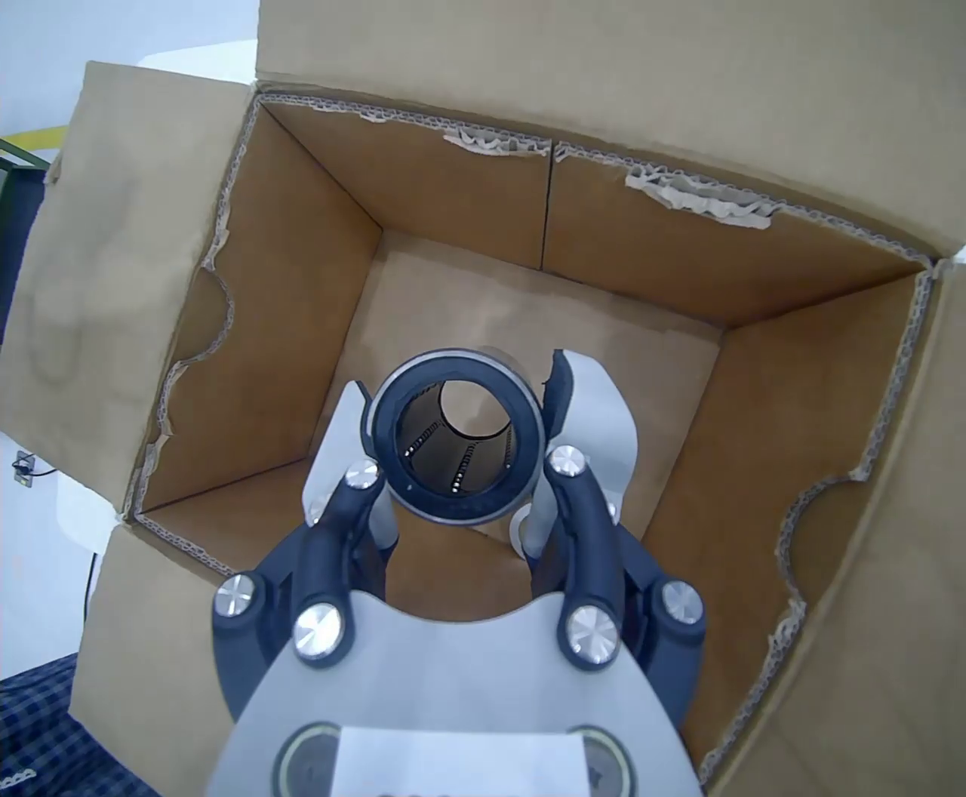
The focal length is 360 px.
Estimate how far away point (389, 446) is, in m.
0.098
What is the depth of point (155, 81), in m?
0.165
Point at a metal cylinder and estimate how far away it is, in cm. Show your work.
Location: (460, 503)
Edge pixels: (410, 359), (506, 514)
Span in the image = sqrt((506 - 410)**2 + (514 - 359)**2) = 182 px
Actual span ~ 4.9 cm
Distance from the camera = focal length * actual span / span in the image = 360 * 4.9 / 182 = 9.7 cm
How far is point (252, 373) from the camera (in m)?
0.218
